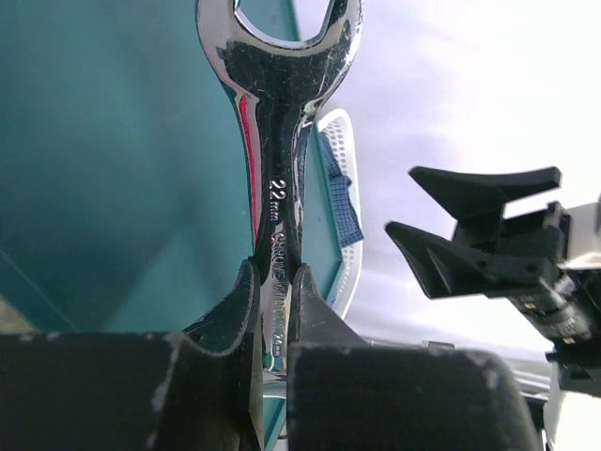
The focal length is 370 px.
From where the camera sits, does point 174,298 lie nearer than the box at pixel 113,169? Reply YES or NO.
NO

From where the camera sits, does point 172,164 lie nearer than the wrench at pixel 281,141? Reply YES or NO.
NO

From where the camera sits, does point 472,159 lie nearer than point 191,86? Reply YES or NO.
NO

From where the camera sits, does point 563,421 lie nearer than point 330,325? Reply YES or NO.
NO

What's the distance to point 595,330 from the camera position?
12.9 inches

